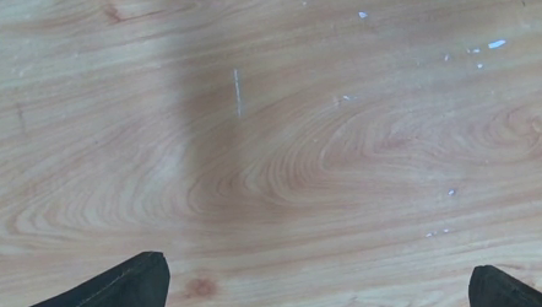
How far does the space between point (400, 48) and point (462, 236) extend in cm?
10.7

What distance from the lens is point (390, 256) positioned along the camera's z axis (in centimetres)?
28.1

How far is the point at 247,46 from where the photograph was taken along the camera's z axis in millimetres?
261

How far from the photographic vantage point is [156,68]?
0.262m

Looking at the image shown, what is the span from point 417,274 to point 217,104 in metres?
0.141

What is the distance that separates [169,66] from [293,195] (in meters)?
0.087

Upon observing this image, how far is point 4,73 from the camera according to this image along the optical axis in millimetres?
260

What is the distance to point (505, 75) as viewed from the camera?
0.267 meters

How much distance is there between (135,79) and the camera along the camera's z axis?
26.3cm

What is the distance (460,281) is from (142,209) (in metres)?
0.177

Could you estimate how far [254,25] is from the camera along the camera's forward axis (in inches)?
10.23

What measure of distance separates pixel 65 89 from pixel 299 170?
118 mm

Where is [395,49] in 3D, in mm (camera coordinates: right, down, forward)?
(62, -51, 263)

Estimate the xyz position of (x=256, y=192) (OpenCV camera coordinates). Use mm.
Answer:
(-7, 20, 273)

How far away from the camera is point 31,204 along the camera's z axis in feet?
0.888

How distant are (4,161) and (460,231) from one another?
0.236 metres

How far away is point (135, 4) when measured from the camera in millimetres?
257

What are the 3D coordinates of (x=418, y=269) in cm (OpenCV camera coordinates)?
(8.2, 6.4, 28.3)
